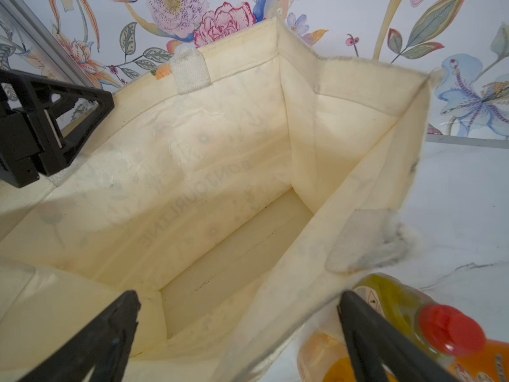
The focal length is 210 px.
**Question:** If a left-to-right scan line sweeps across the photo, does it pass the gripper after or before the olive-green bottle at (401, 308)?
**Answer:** before

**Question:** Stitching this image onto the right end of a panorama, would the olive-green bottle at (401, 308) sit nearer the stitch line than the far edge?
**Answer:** no

